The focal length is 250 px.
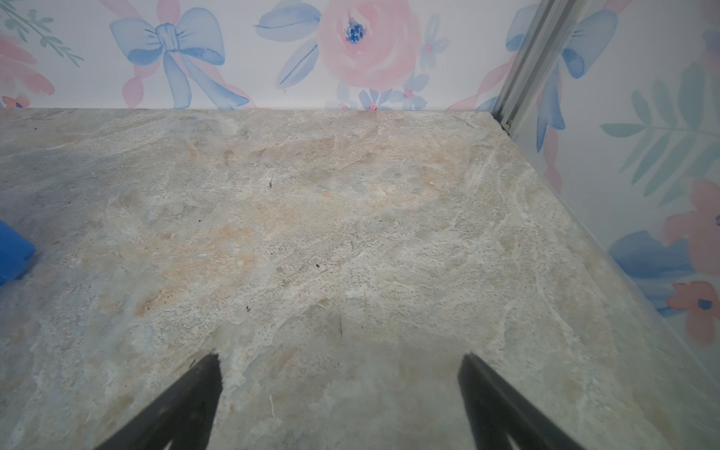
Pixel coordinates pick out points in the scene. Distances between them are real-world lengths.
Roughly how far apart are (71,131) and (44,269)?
227 millimetres

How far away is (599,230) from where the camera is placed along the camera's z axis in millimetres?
296

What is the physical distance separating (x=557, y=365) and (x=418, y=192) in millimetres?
171

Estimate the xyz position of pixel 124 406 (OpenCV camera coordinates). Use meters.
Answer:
(-0.129, 0.101, 0.149)

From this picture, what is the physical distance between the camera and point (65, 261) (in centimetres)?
20.8

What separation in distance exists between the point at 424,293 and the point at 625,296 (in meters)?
0.161

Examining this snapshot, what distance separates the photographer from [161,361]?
0.165 meters

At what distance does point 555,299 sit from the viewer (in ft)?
0.648

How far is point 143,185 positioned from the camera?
0.879ft

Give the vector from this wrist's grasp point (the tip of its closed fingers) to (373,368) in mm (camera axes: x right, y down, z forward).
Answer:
(21, 38, 71)

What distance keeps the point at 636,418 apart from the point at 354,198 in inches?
9.46

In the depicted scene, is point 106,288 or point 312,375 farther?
point 106,288

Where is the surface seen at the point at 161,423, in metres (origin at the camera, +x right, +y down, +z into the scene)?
(-0.048, 0.049, 0.066)

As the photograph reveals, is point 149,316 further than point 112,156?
No

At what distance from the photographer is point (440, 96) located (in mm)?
392

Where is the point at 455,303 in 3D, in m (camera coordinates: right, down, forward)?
(0.086, 0.057, 0.194)

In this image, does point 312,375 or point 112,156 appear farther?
point 112,156

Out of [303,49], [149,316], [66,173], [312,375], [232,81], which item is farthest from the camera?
[232,81]

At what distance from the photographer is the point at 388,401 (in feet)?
0.508

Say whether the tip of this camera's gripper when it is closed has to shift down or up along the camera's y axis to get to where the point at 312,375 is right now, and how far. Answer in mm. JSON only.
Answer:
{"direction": "down", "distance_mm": 40}

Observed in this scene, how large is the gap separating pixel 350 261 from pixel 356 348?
0.066m

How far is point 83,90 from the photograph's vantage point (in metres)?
0.373

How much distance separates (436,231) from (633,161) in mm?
225

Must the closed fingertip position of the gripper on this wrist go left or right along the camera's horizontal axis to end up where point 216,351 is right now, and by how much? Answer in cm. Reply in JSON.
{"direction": "left", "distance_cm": 8.3}

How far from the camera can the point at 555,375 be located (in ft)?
0.541

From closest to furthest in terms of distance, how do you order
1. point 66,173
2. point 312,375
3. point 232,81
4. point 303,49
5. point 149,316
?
point 312,375
point 149,316
point 66,173
point 303,49
point 232,81

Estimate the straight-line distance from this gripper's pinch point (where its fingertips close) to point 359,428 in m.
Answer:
0.081
